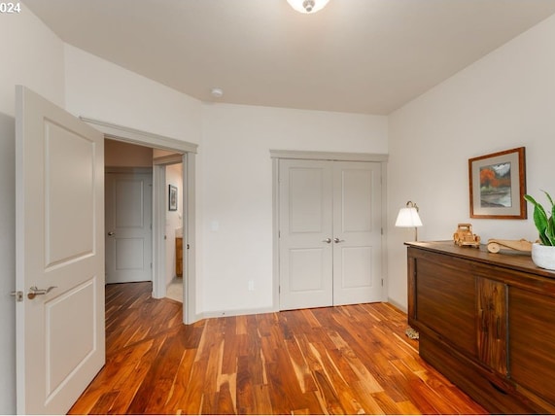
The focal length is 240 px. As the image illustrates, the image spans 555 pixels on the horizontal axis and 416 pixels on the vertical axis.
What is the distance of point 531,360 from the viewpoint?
126cm

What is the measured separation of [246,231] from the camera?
3.18 metres

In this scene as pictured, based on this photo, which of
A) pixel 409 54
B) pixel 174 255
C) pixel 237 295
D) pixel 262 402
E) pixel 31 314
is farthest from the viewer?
pixel 174 255

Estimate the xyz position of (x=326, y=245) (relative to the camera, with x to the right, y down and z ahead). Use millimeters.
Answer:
(680, 518, 3338)

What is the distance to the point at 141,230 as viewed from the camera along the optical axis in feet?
15.1

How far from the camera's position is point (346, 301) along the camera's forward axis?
3.37 metres

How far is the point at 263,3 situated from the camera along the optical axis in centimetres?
155

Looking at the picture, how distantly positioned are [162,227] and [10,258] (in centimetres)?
218

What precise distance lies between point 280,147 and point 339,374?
2.55m

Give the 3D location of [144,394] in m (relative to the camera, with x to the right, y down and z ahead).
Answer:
(-0.96, 1.35, 1.80)

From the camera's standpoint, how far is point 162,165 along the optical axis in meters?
3.68

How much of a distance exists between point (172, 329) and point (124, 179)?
307 cm

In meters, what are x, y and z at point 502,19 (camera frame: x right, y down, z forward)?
(1.58, -1.32, 1.64)

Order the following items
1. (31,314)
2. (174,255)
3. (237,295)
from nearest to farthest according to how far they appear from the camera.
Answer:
1. (31,314)
2. (237,295)
3. (174,255)

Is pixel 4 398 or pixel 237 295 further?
pixel 237 295

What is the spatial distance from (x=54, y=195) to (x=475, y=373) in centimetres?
303

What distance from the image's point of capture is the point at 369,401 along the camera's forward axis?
65.1 inches

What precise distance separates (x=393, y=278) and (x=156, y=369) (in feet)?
9.55

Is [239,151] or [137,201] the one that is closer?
[239,151]

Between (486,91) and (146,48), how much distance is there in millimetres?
2906

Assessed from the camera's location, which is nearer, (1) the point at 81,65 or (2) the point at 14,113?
(2) the point at 14,113

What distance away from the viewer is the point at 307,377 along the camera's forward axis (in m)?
1.92

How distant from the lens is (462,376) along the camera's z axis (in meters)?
1.73
